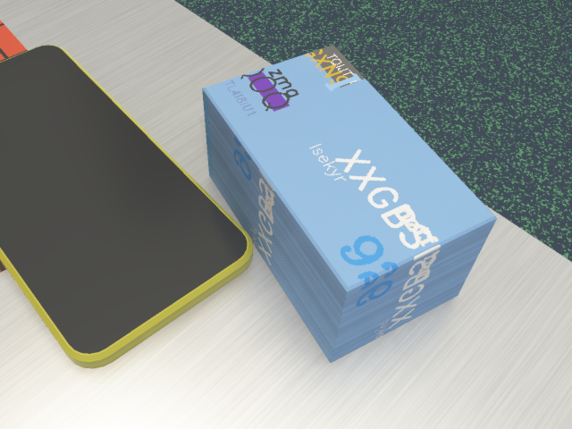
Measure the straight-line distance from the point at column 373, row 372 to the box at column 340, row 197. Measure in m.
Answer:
0.060
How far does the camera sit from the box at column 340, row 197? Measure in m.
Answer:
0.188
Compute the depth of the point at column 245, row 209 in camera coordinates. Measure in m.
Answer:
0.225
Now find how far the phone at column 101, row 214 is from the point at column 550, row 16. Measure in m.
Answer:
1.512
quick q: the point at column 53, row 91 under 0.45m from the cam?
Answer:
yes
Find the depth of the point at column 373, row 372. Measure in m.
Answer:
0.205
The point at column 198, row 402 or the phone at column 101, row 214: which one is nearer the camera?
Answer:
point at column 198, row 402
